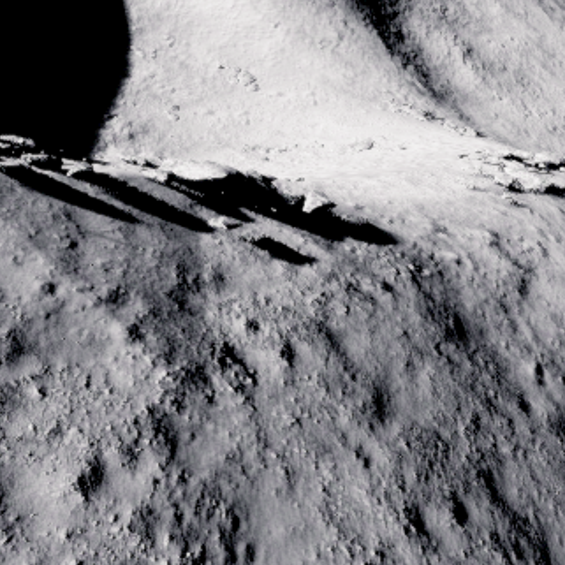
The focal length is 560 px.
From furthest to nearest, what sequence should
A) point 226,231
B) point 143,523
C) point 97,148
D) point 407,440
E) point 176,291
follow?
point 97,148 > point 226,231 > point 176,291 > point 407,440 > point 143,523

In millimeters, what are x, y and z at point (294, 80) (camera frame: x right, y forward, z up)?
(1873, 63279, 20825)

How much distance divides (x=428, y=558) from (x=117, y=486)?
4.66m

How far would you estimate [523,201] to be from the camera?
25.0 metres

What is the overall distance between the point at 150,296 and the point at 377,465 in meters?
4.91

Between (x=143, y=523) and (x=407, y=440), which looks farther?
(x=407, y=440)

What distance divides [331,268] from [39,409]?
24.4 ft

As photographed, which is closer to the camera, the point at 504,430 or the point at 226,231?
the point at 504,430

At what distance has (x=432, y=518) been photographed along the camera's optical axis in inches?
338

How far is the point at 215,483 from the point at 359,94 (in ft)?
194

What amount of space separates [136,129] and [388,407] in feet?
149

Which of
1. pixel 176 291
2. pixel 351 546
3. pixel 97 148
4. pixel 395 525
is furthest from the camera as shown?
pixel 97 148

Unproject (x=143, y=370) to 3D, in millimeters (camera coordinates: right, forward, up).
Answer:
(-2018, 8762, -1369)

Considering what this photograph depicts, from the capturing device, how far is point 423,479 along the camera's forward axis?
916cm

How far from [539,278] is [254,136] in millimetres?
38250

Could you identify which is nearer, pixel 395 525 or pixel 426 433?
pixel 395 525

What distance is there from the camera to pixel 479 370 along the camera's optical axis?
12.3 meters

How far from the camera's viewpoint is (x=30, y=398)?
306 inches

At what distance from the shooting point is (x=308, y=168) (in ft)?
134

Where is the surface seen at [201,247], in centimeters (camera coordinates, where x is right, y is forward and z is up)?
(-164, 1277, 67)

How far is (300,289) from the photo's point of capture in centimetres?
1226

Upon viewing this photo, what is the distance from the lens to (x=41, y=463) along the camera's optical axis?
280 inches

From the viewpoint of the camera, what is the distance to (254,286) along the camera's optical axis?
1193cm
